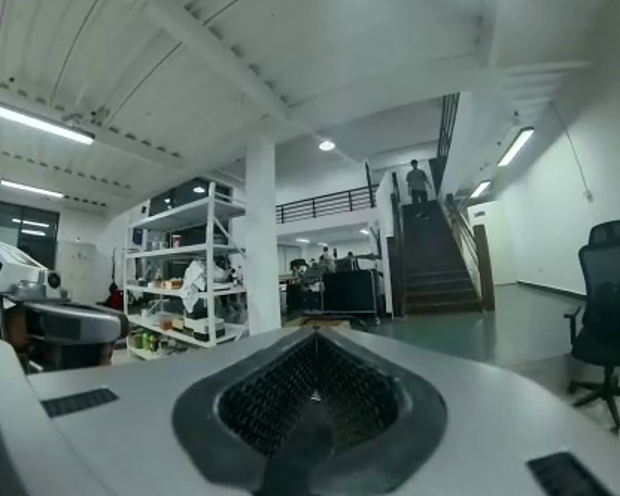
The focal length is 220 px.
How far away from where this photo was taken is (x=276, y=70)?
1631 mm

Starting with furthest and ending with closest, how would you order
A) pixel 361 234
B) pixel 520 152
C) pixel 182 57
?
pixel 361 234, pixel 520 152, pixel 182 57

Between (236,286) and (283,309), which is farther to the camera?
(283,309)

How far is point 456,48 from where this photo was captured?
127.2cm

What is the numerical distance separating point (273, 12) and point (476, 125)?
102.91 inches

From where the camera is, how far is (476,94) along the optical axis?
1685 millimetres

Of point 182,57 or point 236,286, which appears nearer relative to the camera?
point 182,57

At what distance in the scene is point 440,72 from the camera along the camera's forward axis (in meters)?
1.481

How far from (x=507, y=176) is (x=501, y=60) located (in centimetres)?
350.3

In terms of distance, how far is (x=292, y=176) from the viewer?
921.8 cm

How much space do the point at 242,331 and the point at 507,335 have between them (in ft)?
8.857

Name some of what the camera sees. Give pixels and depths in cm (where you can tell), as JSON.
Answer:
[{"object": "shelving", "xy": [182, 277]}, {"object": "staircase", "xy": [435, 265], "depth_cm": 414.8}, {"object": "office chair", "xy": [614, 316]}]

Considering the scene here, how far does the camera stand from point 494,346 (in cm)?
171.3

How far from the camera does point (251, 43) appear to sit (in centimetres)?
132.0

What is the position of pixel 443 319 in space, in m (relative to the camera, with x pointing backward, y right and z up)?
(-2.869, 1.860, -1.049)

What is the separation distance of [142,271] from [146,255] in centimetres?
416.6

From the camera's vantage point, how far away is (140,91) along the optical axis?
62.70 inches

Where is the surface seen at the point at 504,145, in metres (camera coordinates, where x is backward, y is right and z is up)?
(-2.837, 3.327, 1.659)
